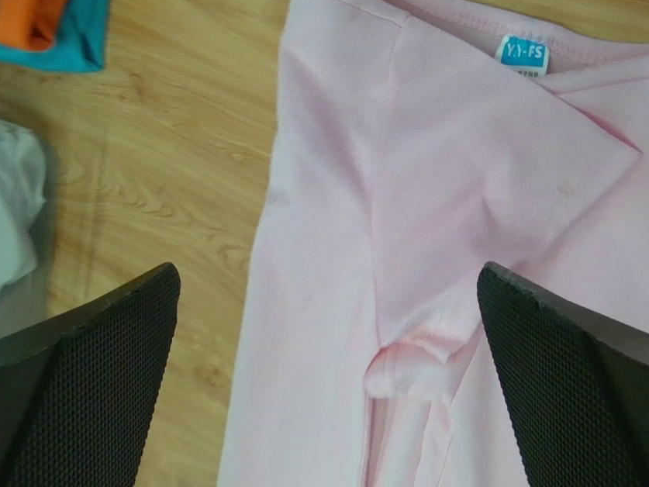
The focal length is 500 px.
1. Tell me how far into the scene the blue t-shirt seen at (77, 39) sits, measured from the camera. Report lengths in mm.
375
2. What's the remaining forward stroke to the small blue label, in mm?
135
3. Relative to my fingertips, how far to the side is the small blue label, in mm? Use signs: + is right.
93
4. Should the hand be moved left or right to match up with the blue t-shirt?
left
